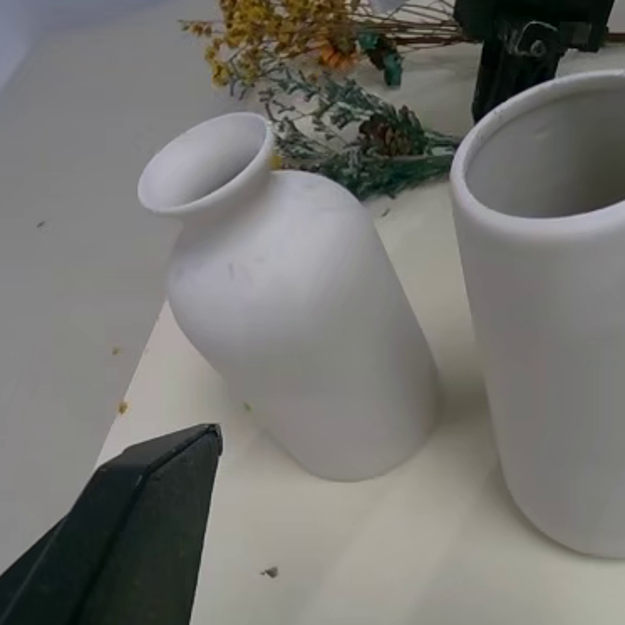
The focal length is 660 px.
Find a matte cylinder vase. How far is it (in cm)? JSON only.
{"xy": [590, 220], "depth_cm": 12.8}
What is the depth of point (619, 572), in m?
0.211
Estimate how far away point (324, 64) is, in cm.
44.9
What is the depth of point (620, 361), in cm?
15.0
